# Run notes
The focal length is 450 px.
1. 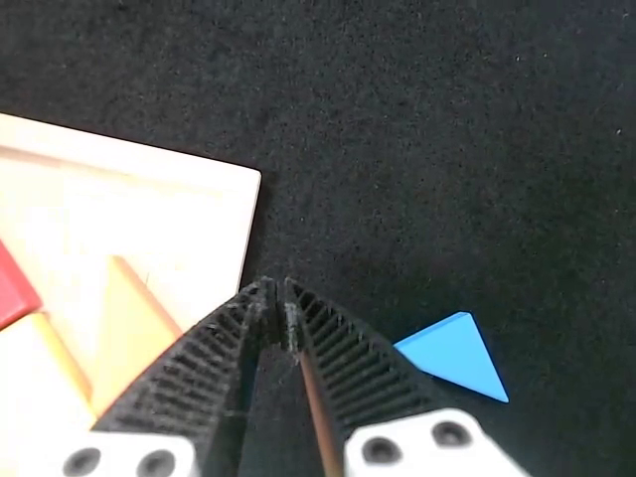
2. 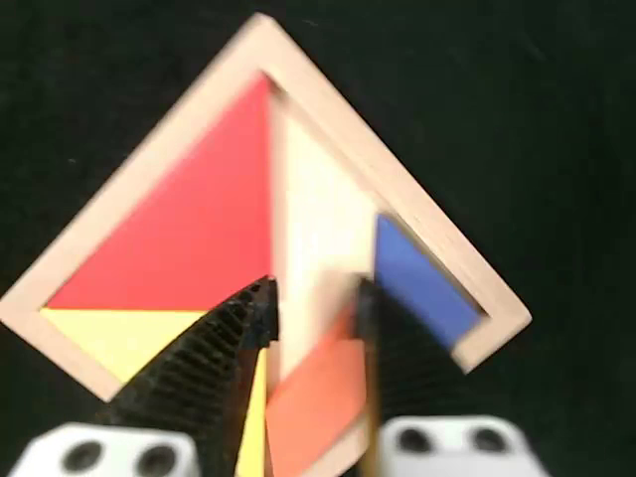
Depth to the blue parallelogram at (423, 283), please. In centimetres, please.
~15.2 centimeters
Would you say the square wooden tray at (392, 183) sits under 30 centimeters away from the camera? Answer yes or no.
yes
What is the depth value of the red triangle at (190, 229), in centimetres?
~14.0 centimeters
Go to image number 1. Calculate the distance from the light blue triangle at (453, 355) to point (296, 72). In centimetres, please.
~11.5 centimeters
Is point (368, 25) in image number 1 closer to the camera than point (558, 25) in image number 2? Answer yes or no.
no
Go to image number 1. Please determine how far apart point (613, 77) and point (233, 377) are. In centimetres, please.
~18.2 centimeters
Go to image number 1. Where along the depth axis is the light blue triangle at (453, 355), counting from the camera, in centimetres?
~15.6 centimeters
